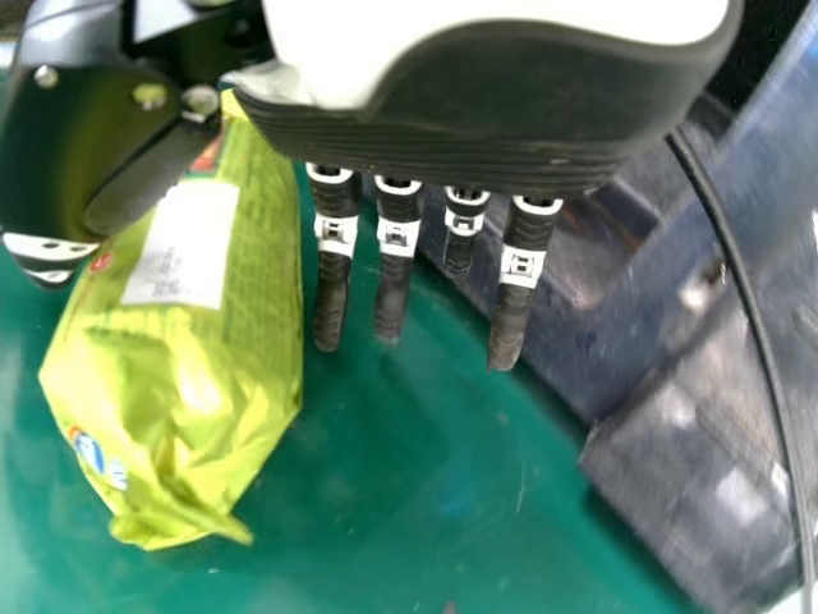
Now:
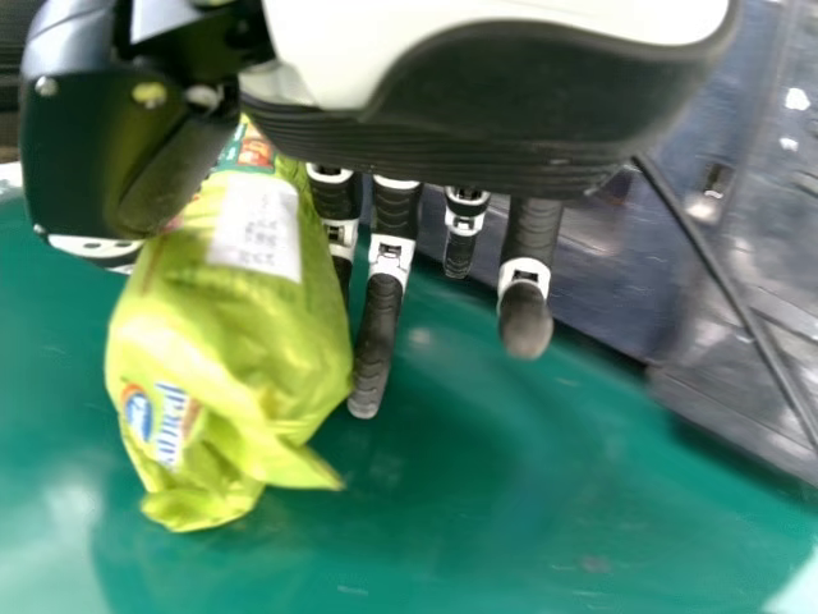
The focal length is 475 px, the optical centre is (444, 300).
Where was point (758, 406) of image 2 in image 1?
[674, 506]
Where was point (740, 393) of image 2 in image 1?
[662, 489]
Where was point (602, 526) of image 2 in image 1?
[481, 575]
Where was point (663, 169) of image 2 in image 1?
[669, 247]
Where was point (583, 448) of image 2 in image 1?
[493, 492]
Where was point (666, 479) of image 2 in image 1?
[561, 545]
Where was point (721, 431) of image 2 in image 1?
[632, 516]
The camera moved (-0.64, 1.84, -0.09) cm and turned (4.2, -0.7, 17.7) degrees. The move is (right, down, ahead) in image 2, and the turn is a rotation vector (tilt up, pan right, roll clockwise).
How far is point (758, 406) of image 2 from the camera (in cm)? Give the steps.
Same point in image 1: (674, 506)
Lens distortion: too large to triangulate
Depth by eye ≈ 14.6 cm
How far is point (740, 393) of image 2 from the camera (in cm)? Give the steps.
Same point in image 1: (662, 489)
Lens distortion: too large to triangulate
Depth by eye ≈ 14.9 cm
